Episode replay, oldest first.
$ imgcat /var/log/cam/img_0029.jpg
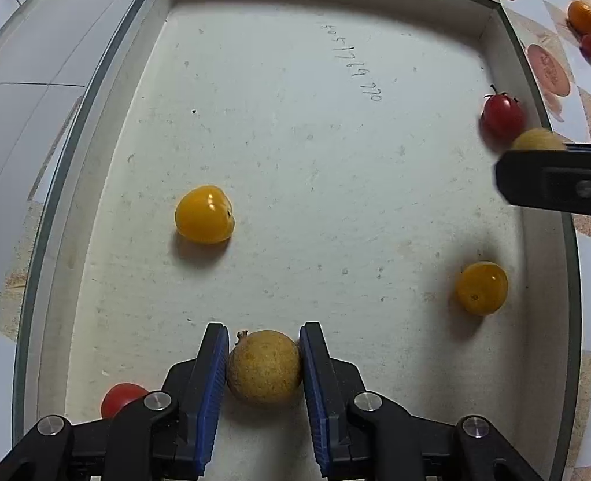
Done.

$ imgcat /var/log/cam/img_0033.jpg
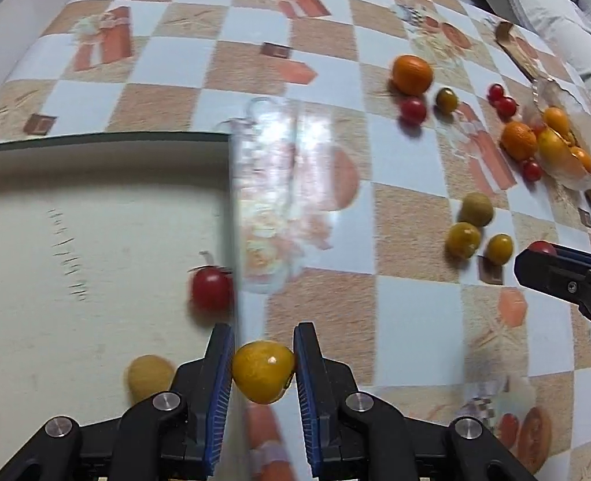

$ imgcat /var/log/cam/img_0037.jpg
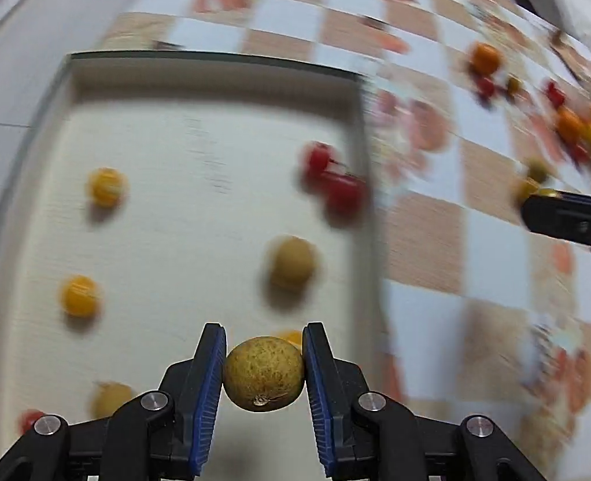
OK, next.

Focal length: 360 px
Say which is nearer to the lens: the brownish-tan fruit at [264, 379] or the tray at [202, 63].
the brownish-tan fruit
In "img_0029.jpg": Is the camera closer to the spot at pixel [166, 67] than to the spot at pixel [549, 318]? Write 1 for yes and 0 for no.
0
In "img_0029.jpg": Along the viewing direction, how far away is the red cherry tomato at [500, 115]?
approximately 156 mm
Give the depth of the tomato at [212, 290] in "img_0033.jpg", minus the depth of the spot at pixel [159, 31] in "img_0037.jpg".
-85 mm
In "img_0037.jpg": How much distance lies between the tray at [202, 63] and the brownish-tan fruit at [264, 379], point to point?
approximately 203 mm
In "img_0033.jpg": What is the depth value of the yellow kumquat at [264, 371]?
approximately 108 mm
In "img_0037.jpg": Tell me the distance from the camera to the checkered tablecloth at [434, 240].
approximately 226 mm
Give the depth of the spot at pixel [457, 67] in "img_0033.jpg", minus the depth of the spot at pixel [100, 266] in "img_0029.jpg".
192 mm
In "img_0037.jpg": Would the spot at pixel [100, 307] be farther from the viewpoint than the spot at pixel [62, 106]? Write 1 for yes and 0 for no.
0
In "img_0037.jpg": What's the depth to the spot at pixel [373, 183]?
approximately 195 mm
